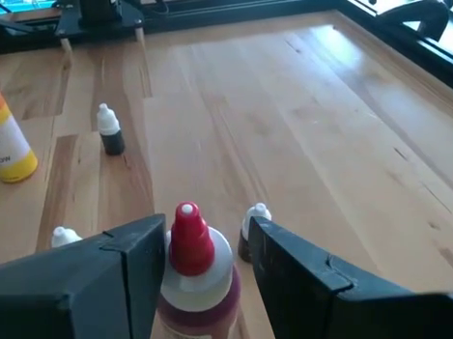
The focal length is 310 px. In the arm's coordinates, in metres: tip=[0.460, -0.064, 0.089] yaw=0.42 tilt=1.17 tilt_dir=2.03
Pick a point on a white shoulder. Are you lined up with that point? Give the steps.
White shoulder: pixel (226, 275)
Going straight down, the gripper lands at: (212, 228)
Error right in the picture ≈ 0.003 m
Error up in the picture ≈ -0.016 m
Picture right, in the arm's axes = (cos(yaw), sin(yaw)) = (cos(0.42), sin(0.42)) = (0.913, 0.408)
Picture up, in the arm's axes = (-sin(yaw), cos(yaw)) = (-0.408, 0.913)
Move = error right × picture right + error up × picture up = 0.003 × (0.913, 0.408) + (-0.016) × (-0.408, 0.913) = (0.009, -0.013) m
Goal = tip + move = (0.460, -0.064) + (0.009, -0.013) = (0.469, -0.077) m
Length of the move = √(0.009² + (-0.013)²) = 0.016 m
Lined up (within 0.02 m)? 0.016 < 0.02, so yes
